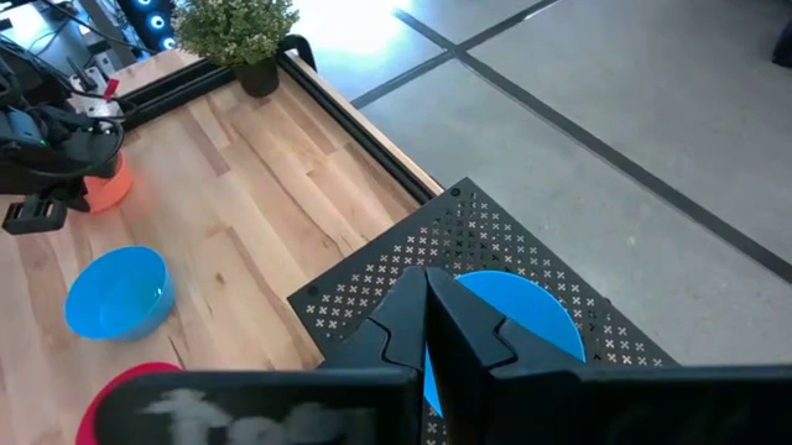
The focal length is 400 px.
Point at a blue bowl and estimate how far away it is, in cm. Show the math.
Position in the image: (119, 300)
Opposite edges: (68, 292), (173, 292)
Apparent span = 173 - 68 = 105 px
Real span: about 12.2 cm
Depth = focal length * real span / apparent span = 400 * 12.2 / 105 = 46.5 cm
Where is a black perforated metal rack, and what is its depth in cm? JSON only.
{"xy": [460, 235], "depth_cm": 38.5}
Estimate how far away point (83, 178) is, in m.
0.524
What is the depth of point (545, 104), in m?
1.834
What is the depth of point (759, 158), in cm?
159.2
